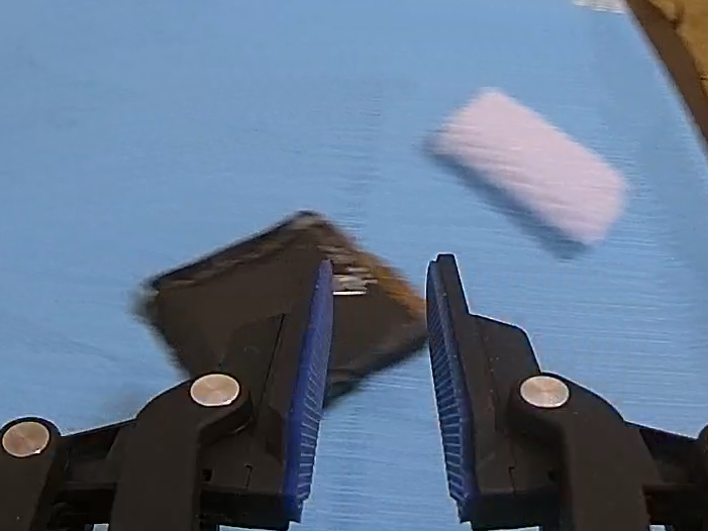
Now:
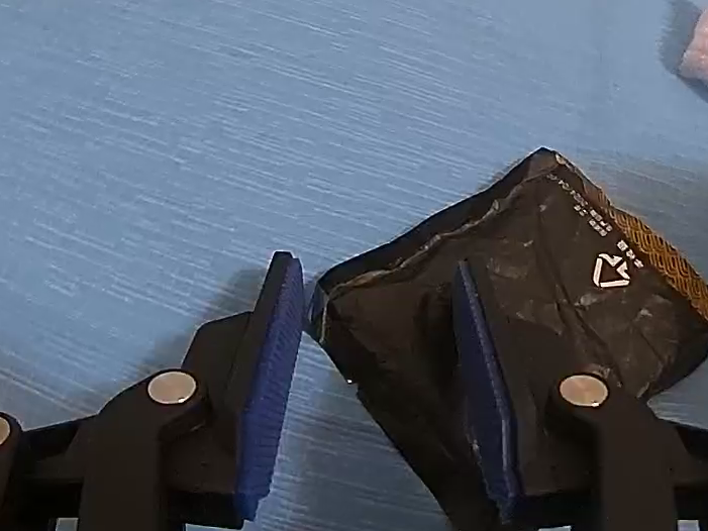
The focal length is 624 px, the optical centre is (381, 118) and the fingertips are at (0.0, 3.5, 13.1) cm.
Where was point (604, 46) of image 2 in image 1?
[374, 141]
